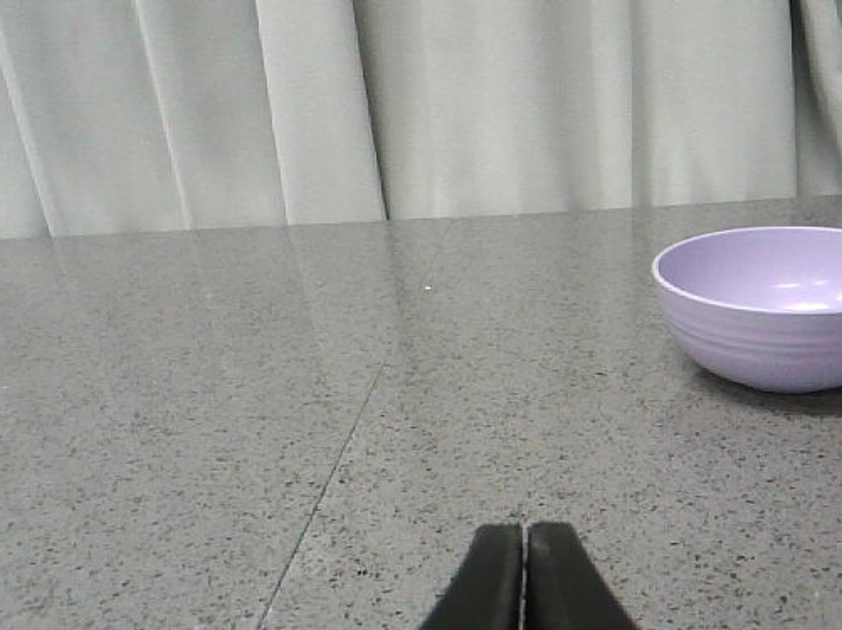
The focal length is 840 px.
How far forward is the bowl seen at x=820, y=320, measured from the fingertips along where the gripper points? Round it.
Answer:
24 cm
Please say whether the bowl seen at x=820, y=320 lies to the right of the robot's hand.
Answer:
yes
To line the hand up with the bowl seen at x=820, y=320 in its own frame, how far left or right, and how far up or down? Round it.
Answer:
13 cm right; 3 cm down
